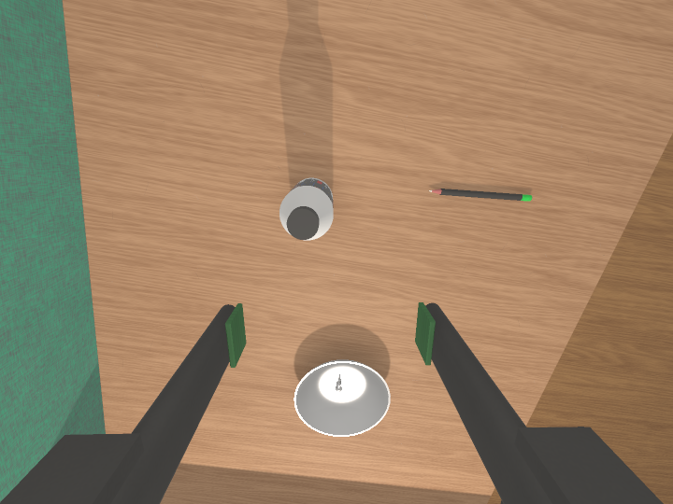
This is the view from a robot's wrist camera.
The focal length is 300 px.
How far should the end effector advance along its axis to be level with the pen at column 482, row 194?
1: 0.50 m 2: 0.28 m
2
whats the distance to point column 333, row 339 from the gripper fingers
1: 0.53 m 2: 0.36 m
2
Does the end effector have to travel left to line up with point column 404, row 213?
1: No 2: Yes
1
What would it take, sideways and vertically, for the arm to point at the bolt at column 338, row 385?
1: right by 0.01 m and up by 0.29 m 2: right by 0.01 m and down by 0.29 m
2
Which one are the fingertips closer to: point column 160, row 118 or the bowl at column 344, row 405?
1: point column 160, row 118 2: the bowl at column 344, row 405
1
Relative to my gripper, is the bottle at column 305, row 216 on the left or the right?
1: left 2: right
1
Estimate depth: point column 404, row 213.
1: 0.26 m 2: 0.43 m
2
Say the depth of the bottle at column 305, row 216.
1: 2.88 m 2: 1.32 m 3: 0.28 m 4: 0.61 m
3
